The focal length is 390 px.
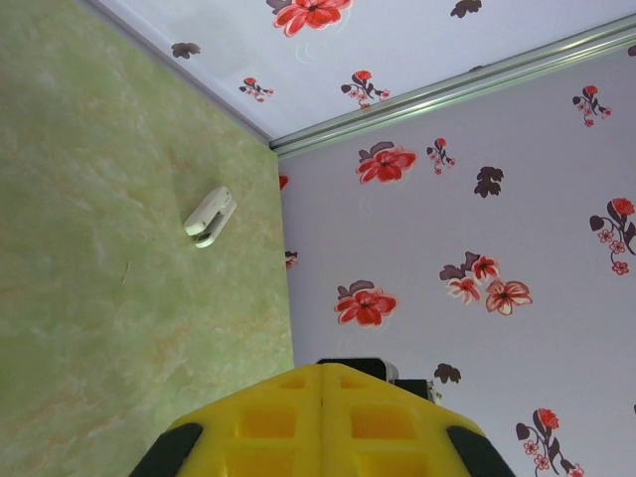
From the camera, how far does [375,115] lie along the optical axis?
2.522 feet

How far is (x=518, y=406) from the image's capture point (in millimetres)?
599

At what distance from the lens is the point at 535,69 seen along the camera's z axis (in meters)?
0.666

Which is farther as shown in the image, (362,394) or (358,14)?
(358,14)

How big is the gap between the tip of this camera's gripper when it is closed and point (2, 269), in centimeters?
34.3

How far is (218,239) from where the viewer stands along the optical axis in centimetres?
58.6

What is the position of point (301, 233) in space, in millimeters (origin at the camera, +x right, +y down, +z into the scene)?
(-34, -11, 816)

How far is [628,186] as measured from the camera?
1.953 feet

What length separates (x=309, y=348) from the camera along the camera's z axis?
0.756 metres

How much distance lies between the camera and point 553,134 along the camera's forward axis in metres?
0.652

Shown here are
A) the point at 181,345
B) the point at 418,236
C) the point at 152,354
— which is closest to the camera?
the point at 152,354

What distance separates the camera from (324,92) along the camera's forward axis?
0.714 meters

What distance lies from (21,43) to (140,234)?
0.215 metres

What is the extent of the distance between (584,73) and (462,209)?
29.7 centimetres

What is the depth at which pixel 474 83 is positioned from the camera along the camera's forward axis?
69.6 centimetres

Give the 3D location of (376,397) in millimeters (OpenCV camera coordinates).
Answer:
(11, 30, 73)

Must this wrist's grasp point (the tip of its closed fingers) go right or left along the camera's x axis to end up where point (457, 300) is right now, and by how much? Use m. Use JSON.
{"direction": "right", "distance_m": 0.237}

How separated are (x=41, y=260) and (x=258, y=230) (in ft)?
1.251

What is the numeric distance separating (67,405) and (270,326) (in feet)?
1.169

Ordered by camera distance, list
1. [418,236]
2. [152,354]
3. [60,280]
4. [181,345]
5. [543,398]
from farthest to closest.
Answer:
1. [418,236]
2. [543,398]
3. [181,345]
4. [152,354]
5. [60,280]

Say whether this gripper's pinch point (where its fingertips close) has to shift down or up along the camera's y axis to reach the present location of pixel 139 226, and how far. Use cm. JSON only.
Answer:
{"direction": "up", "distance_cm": 4.4}

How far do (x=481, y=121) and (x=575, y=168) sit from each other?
174 mm

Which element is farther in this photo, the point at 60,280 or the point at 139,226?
the point at 139,226

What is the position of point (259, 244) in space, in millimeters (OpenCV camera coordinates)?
(-103, 12, 693)

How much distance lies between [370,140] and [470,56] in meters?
0.231

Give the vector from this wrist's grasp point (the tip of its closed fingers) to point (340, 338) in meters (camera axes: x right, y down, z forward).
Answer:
(0.041, 0.159, 0.641)

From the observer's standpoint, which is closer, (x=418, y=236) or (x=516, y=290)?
(x=516, y=290)
